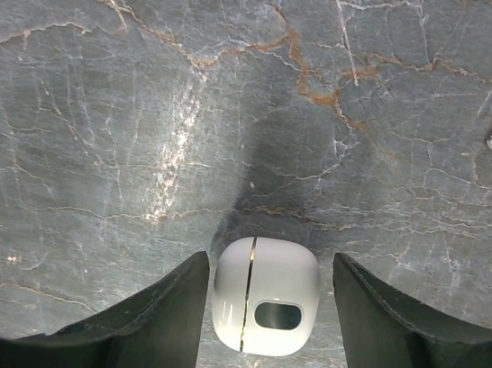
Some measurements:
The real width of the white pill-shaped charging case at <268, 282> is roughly 42 mm.
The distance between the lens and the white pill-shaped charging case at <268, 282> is 137 mm.
